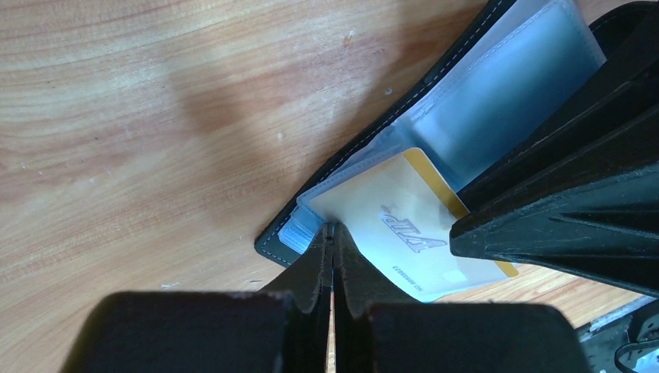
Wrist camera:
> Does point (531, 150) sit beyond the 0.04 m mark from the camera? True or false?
true
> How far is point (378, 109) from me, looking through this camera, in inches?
approximately 5 in
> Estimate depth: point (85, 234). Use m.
approximately 0.13 m
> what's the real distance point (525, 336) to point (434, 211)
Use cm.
approximately 10 cm
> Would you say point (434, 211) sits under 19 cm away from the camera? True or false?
true
